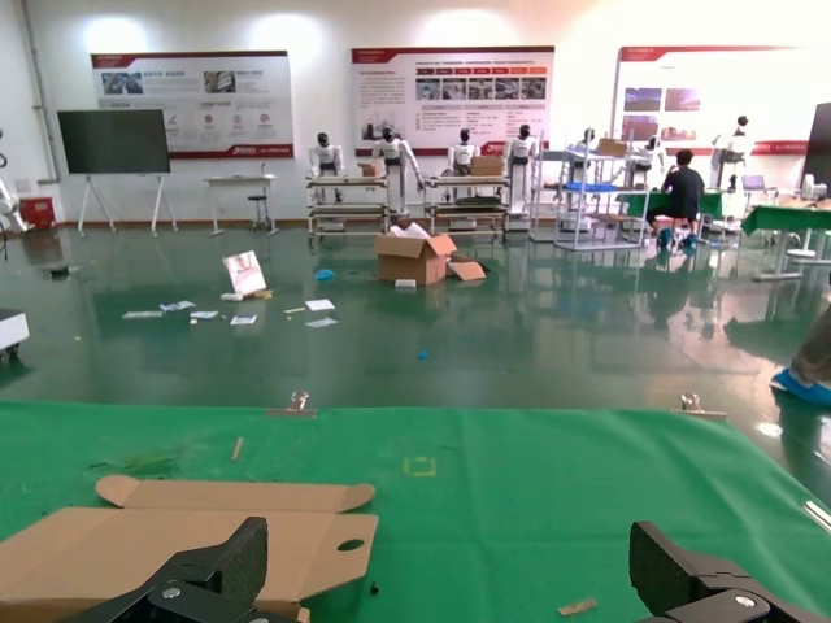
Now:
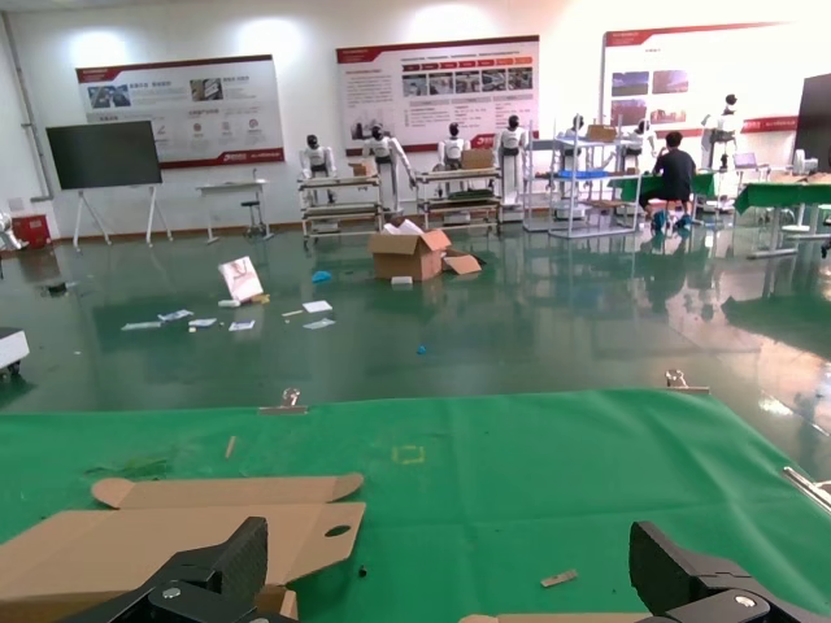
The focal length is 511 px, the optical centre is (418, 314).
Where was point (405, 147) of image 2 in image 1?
[415, 150]
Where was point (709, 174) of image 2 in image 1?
[717, 194]
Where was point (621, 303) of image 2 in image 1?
[623, 317]
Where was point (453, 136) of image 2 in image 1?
[464, 142]
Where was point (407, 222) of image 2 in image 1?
[414, 225]
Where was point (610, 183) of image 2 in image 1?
[618, 198]
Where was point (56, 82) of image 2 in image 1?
[70, 66]
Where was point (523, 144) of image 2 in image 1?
[533, 154]
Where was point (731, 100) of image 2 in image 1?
[743, 121]
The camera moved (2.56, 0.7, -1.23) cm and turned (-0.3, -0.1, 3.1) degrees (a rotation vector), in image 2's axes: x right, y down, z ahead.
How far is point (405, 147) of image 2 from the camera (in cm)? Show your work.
In image 1: (415, 150)
Lens distortion: small
Without the rotation = (415, 150) rotated by (0.3, 0.1, -3.1) degrees = (407, 147)
Parallax in x = 407 - 405 = 2 px, too small to triangulate
Depth ≈ 658.5 cm
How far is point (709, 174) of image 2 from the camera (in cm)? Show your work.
In image 1: (717, 194)
Lens distortion: small
Without the rotation = (717, 194) rotated by (0.3, 0.1, -3.1) degrees = (712, 175)
Parallax in x = 712 - 709 = 3 px, too small to triangulate
Depth ≈ 588.3 cm
